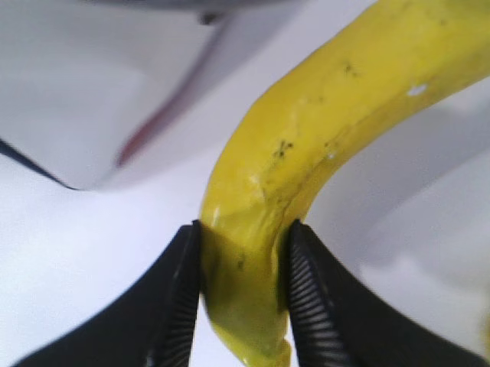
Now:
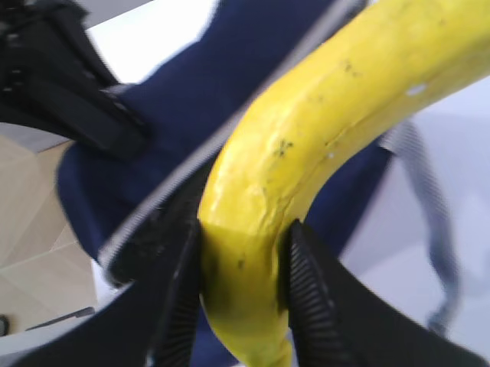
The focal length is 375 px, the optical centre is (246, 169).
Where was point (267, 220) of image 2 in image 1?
moved
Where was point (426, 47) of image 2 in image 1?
moved
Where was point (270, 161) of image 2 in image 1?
moved
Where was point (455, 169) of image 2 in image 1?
out of view
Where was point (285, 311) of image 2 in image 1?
moved
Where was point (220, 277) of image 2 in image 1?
moved
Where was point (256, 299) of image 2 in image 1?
moved
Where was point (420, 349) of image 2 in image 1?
on the gripper
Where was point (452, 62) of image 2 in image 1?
moved
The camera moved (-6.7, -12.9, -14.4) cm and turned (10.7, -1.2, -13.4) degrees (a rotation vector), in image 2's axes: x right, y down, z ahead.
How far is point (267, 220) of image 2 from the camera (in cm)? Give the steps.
In image 1: it moved, so can't triangulate
Estimated depth ≈ 10.3 cm
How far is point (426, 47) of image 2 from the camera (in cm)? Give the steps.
In image 1: it moved, so can't triangulate
Estimated depth ≈ 9.3 cm
